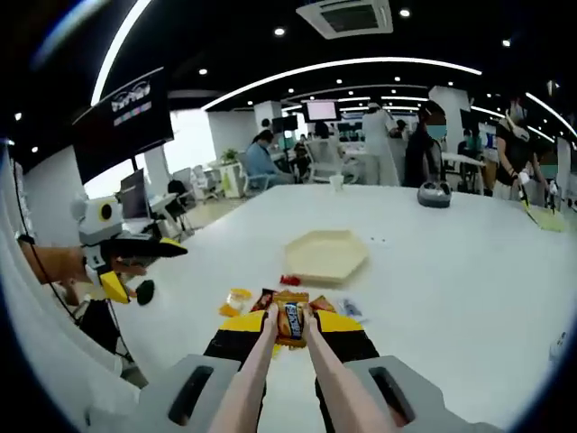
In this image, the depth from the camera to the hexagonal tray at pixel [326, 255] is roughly 48.9 cm.
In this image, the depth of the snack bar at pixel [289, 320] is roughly 11.3 cm.
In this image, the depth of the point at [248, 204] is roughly 100.4 cm.
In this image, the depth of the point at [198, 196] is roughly 425.3 cm.
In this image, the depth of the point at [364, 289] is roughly 36.5 cm.
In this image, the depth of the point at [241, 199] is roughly 382.5 cm.
